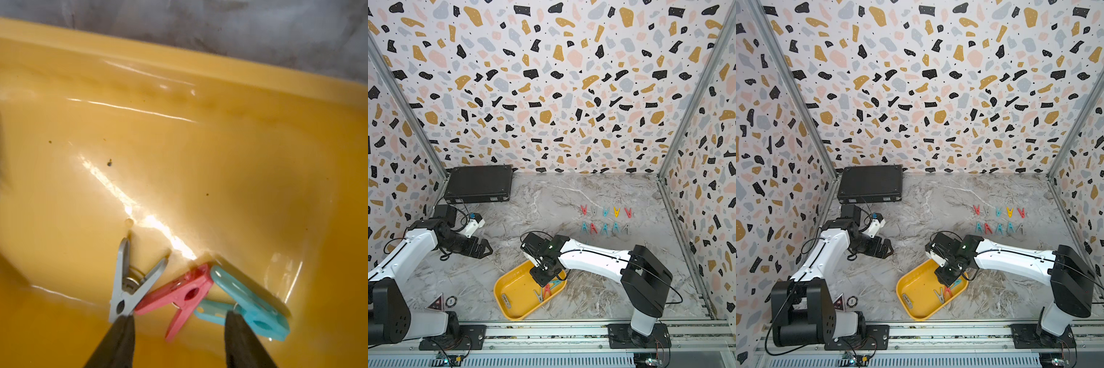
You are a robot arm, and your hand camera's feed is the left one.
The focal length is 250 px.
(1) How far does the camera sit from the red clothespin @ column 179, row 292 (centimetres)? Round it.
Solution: 15 centimetres.
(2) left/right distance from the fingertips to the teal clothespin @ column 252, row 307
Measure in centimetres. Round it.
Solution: It's 4 centimetres to the right.
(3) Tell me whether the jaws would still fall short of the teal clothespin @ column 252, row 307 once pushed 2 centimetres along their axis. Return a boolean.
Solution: True
